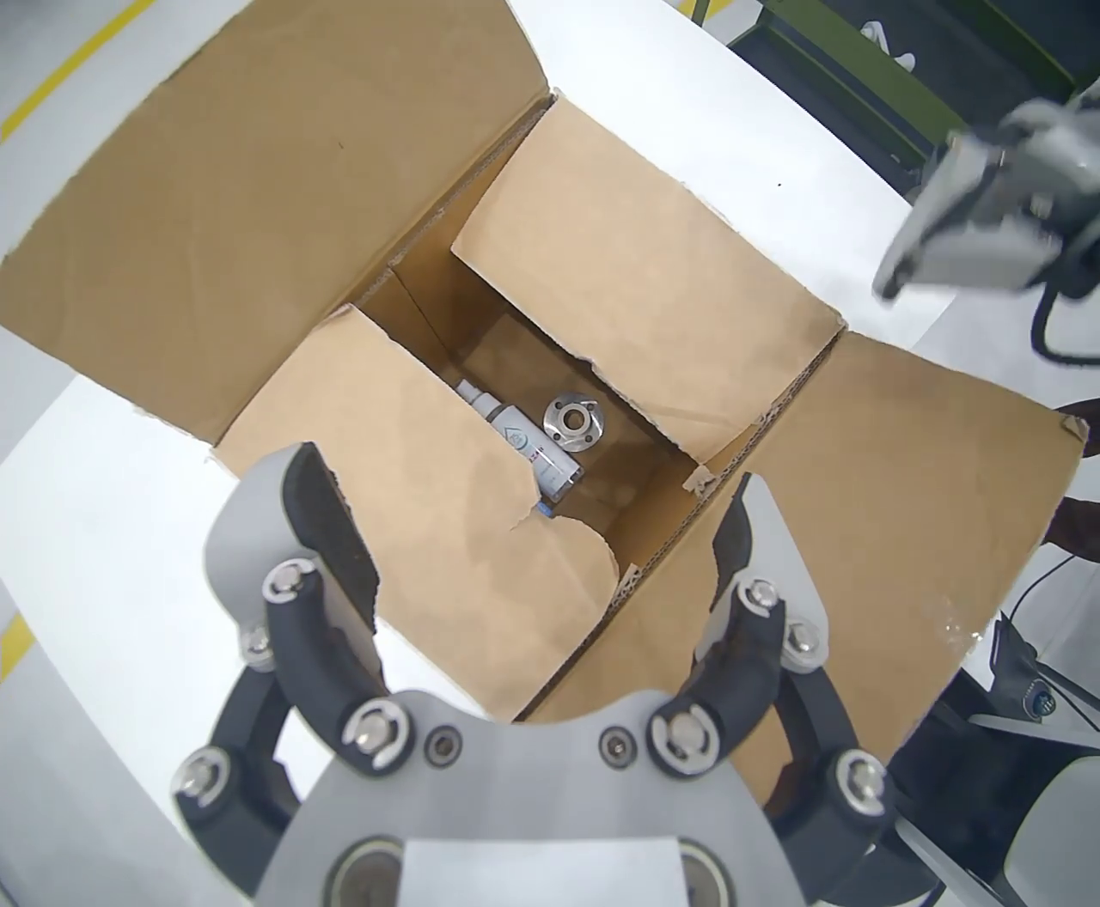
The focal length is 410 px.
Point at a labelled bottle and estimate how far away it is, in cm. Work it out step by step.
Pixel: (555, 471)
Edge pixels: (459, 382), (570, 488)
Apparent span = √((570 - 459)² + (488 - 382)²) = 153 px
Physical span ≈ 13.2 cm
Distance = focal length · physical span / apparent span = 410 · 13.2 / 153 = 35.4 cm
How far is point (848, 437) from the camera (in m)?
0.210
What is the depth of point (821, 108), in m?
0.946
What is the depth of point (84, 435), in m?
0.403
